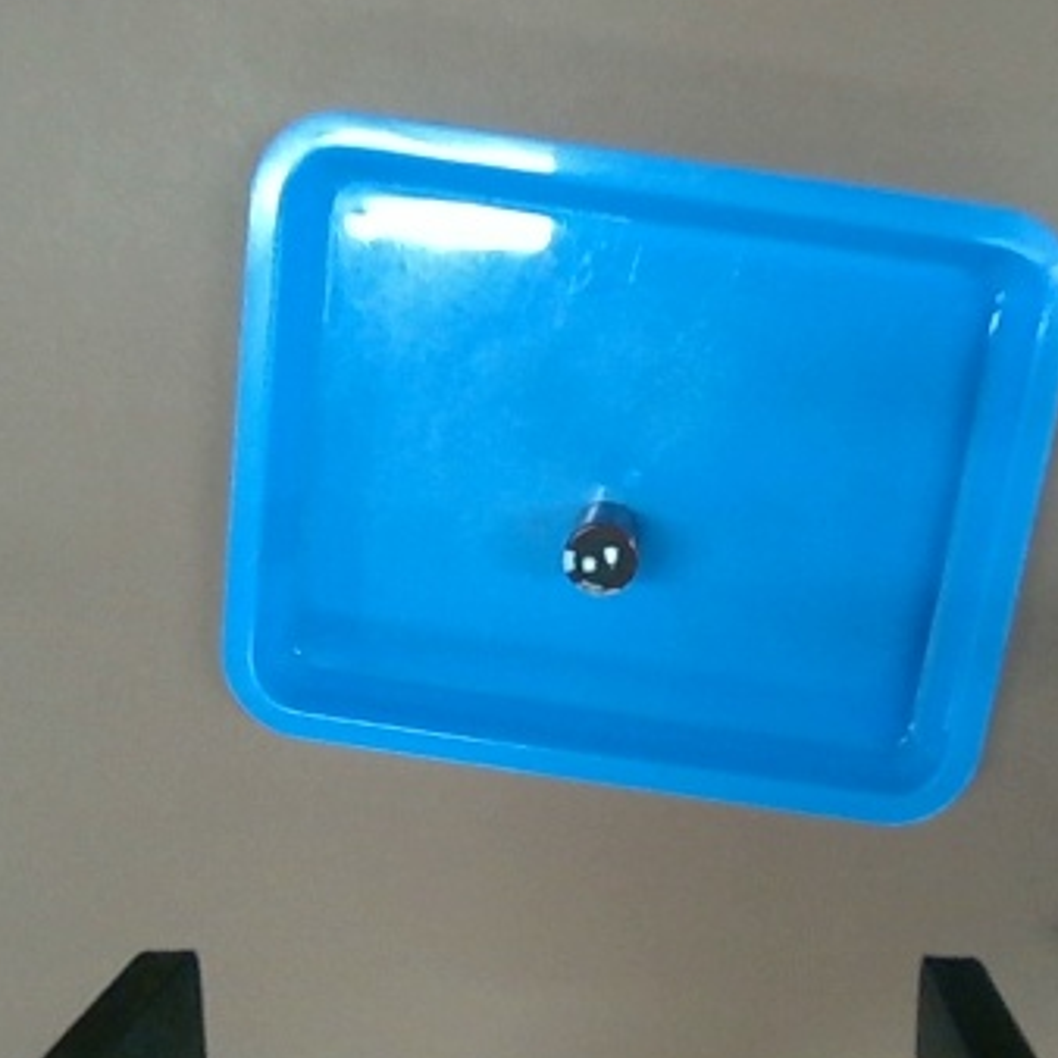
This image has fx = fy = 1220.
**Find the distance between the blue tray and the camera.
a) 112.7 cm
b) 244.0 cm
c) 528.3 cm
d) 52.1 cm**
d) 52.1 cm

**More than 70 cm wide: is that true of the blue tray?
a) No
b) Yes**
a) No

